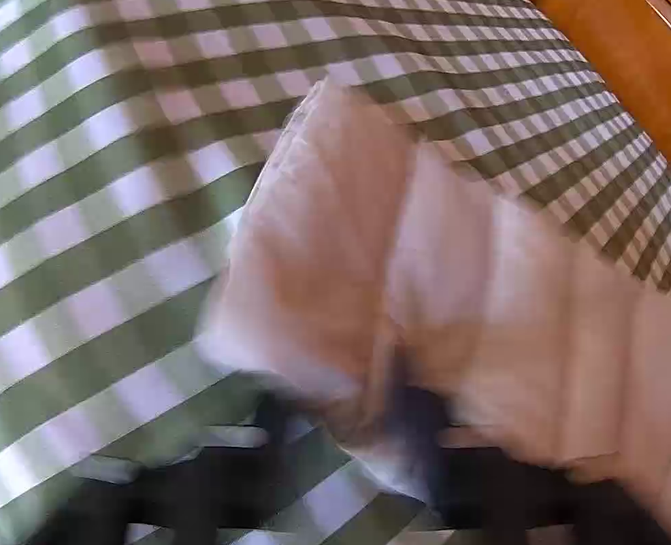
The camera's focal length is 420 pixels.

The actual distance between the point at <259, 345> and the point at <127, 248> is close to 5.4 cm.
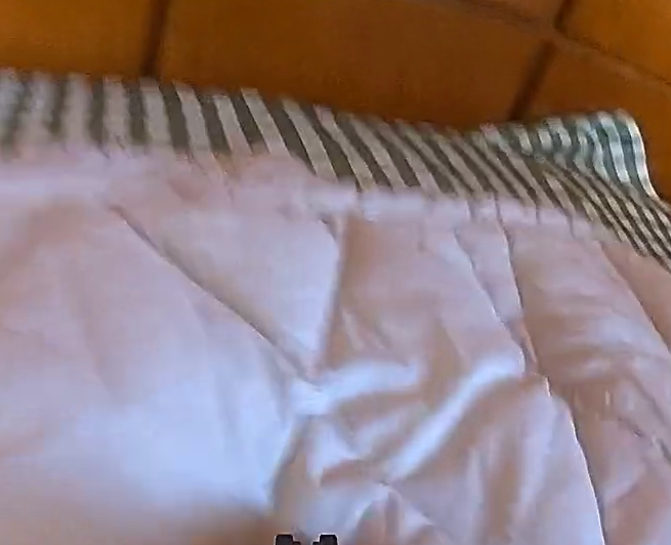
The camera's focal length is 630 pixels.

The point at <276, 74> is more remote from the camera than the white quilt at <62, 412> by 42.8 cm.
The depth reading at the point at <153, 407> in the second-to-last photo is 10.4 cm.
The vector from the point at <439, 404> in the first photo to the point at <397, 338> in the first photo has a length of 3.0 cm.
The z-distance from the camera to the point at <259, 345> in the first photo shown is 10.4 cm.
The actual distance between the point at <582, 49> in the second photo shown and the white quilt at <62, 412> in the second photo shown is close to 66.4 cm.
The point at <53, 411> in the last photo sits 13.5 cm from the camera.
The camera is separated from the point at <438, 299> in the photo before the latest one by 13.4 cm.
